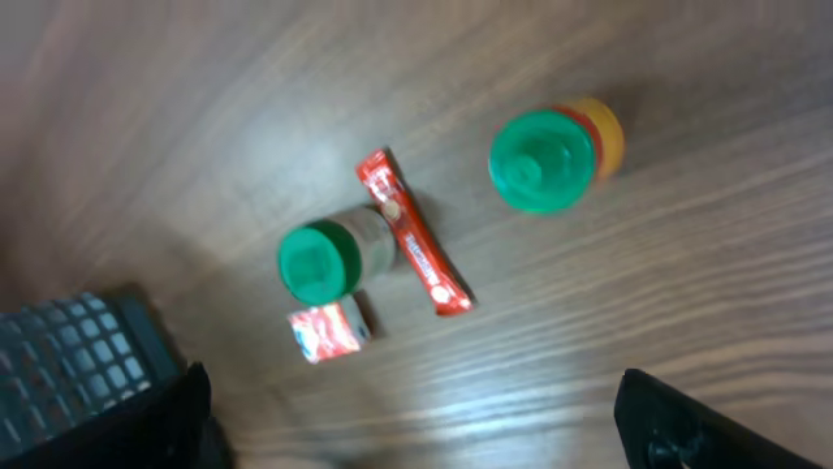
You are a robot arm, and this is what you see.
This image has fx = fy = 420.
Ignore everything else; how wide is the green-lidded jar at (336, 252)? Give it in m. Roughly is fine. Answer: approx. 0.06 m
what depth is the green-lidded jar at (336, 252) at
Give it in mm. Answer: approx. 307 mm
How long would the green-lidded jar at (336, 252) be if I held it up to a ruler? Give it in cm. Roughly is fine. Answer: approx. 10 cm
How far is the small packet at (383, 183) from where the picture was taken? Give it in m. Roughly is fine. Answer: approx. 0.36 m
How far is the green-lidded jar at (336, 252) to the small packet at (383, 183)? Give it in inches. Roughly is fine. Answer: approx. 3 in
